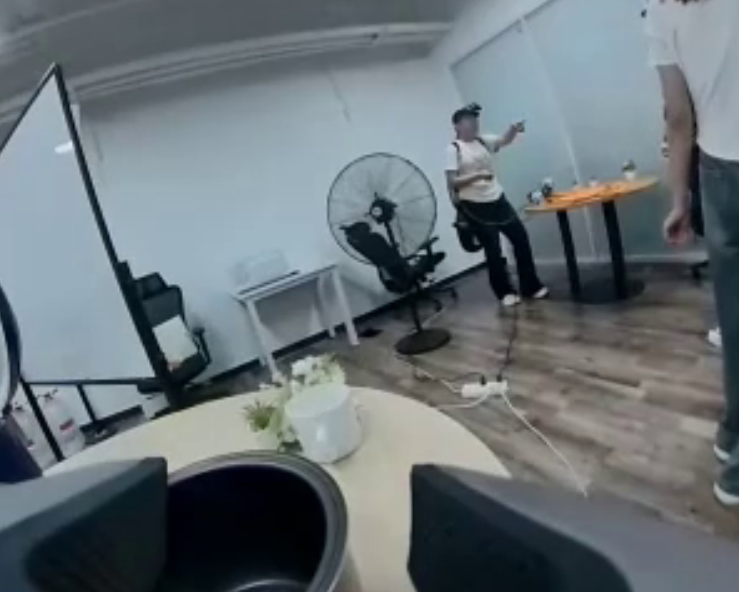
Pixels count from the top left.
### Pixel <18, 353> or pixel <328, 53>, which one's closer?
Pixel <18, 353>

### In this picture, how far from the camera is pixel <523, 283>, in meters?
3.12 m

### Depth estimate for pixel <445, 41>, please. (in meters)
3.80 m

